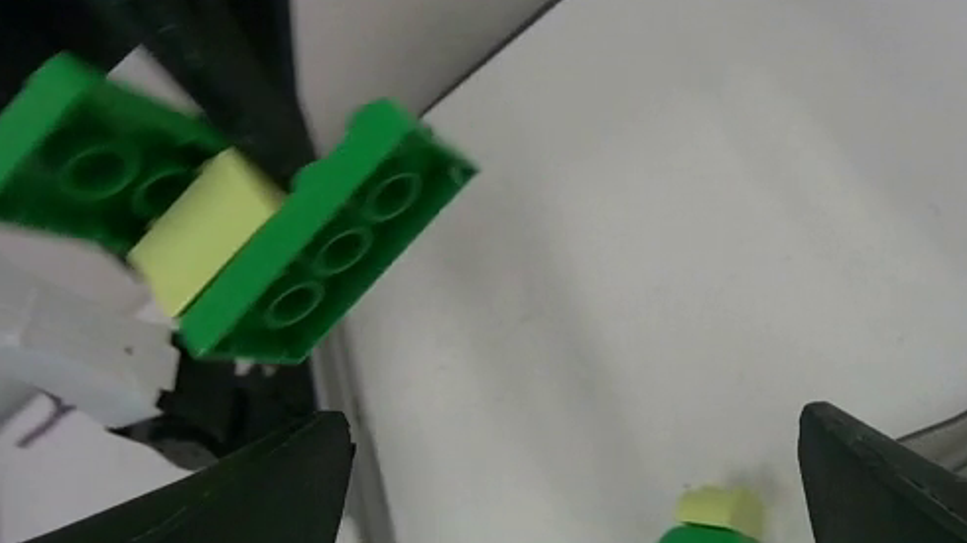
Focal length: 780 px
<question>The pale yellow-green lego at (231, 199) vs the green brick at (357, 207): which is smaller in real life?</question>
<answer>The pale yellow-green lego</answer>
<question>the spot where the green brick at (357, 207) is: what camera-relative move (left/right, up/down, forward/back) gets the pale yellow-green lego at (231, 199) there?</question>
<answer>Right: 2.4 cm, down: 0.1 cm, forward: 0.6 cm</answer>
